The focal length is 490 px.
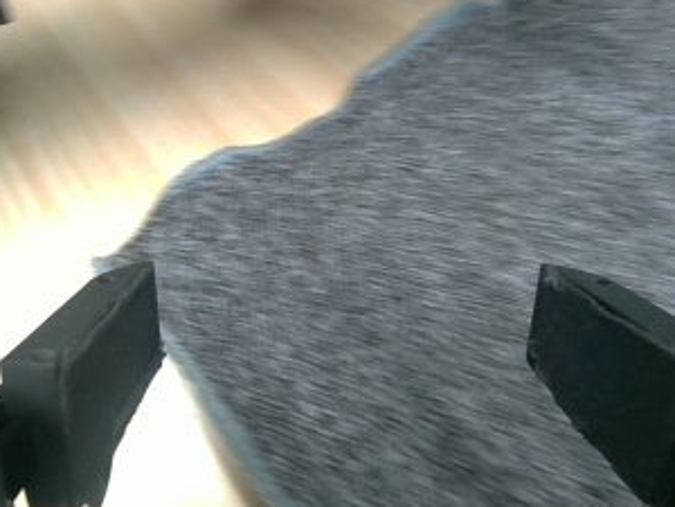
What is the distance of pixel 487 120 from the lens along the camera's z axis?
0.18 meters

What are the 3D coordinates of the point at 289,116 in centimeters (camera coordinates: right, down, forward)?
(-1.8, -5.0, 17.7)

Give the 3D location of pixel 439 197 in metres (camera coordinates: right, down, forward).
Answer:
(0.032, -0.018, 0.160)

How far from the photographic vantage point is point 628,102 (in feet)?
0.59

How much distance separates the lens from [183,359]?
0.436ft

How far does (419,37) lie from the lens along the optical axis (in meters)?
0.20

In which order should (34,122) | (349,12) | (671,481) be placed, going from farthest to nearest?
(349,12) > (34,122) > (671,481)

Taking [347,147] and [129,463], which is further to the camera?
[347,147]

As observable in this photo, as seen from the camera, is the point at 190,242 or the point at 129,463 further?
the point at 190,242

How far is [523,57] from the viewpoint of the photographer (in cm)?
19.1

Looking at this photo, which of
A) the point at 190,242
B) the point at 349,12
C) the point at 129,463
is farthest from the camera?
the point at 349,12

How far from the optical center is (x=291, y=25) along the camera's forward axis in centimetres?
20.0

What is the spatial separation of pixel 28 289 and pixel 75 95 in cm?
8.3

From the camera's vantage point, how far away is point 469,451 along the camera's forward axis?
12.3 centimetres

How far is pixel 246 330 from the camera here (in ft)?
0.45

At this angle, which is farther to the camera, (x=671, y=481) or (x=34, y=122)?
(x=34, y=122)

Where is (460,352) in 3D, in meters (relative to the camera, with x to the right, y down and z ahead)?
(0.033, 0.027, 0.135)

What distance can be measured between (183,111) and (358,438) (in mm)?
129

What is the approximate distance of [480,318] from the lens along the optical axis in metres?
0.14

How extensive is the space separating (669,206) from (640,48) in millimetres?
72

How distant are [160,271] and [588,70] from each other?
169 mm

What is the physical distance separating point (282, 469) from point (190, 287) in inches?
2.29
